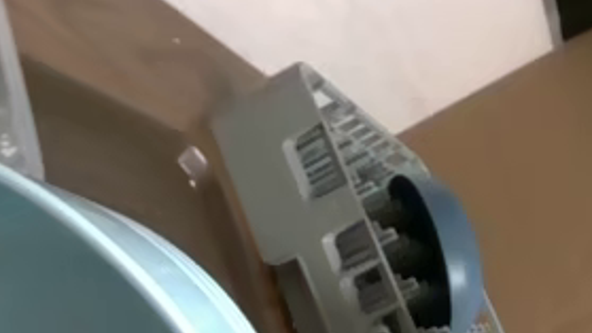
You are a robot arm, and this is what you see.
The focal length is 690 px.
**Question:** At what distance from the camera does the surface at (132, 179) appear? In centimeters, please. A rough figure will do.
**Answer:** Roughly 47 centimeters

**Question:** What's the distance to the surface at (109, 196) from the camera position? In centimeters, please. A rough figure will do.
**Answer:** Roughly 44 centimeters

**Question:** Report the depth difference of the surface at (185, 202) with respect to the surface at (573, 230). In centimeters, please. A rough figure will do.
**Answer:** Roughly -54 centimeters

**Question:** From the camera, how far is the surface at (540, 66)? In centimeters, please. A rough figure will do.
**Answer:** Roughly 115 centimeters

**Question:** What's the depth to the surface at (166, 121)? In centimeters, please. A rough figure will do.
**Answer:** Roughly 57 centimeters

